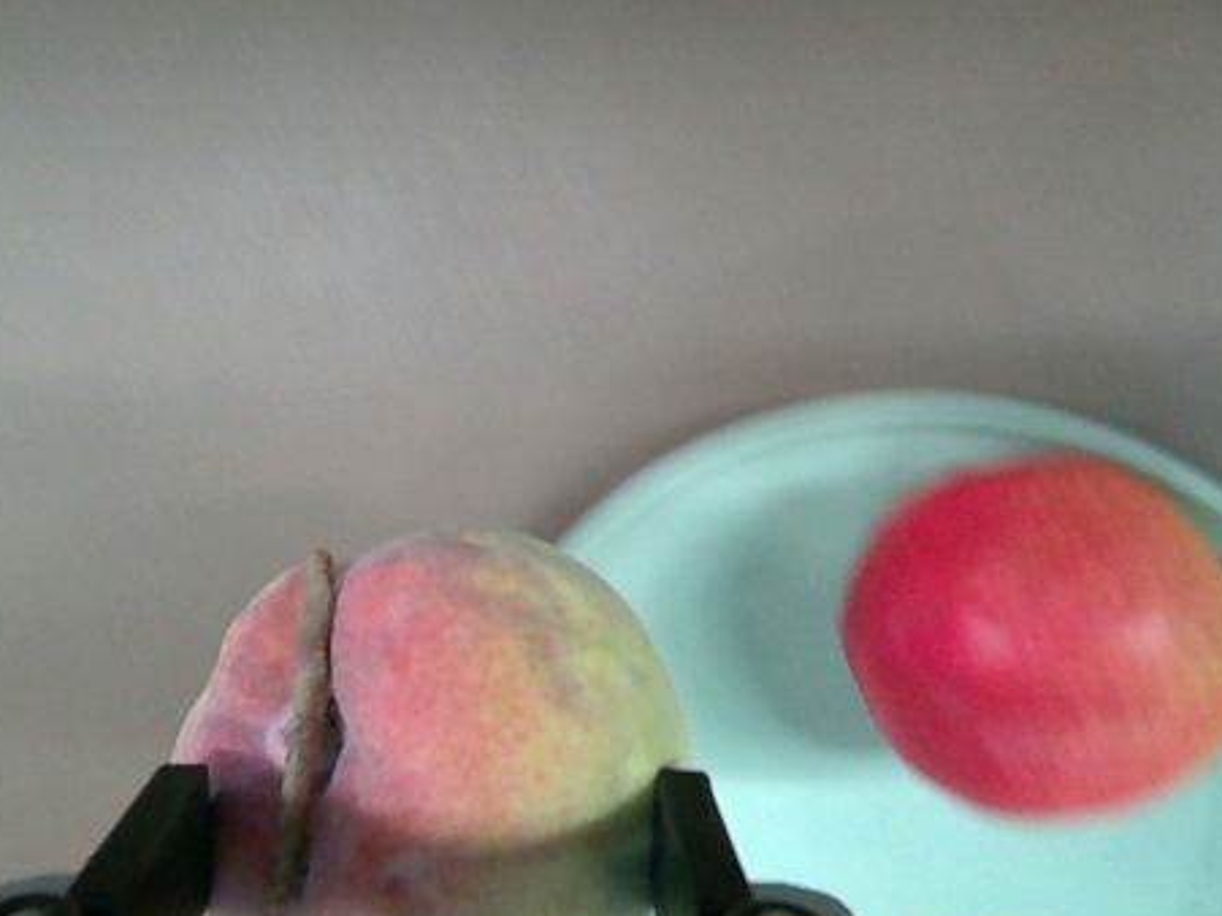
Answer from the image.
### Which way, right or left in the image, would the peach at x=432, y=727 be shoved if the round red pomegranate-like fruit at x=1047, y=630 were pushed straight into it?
left

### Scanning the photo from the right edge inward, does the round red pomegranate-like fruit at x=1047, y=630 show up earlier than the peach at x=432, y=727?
yes

